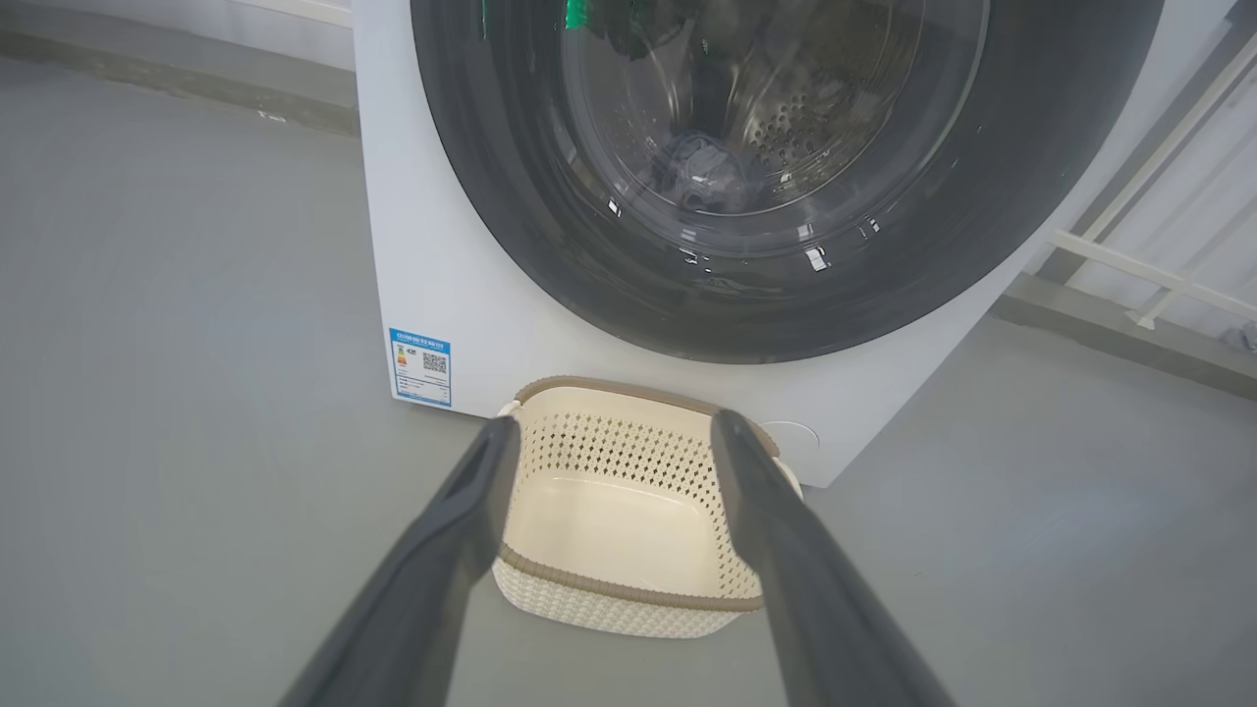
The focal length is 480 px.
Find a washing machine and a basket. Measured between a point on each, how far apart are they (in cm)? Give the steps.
Washing machine: at (718, 197), depth: about 42.6 cm
Basket: at (617, 563), depth: about 51.3 cm
Offset in the image plane: about 37.5 cm
Depth offset = 51.3 - 42.6 = 8.7 cm
Total distance = sqrt(offset in the image plane^2 + depth offset^2) = sqrt(37.5^2 + 8.7^2) = 38.5 cm
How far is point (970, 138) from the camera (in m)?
0.333
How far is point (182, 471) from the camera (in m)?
0.460
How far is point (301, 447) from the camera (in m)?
0.516
